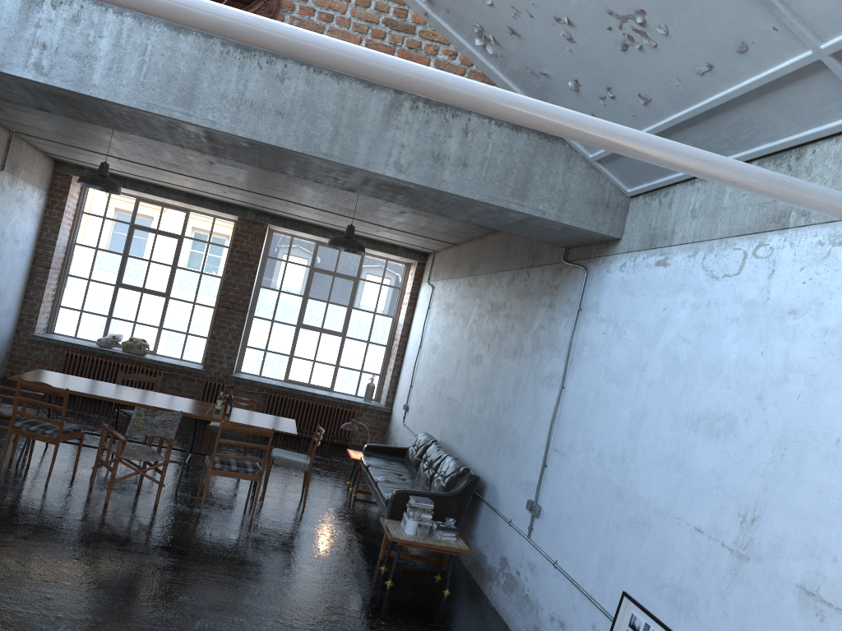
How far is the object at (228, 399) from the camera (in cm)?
868.3
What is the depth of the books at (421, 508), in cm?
708.4
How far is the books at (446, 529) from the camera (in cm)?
708.3
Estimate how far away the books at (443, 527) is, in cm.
707.6
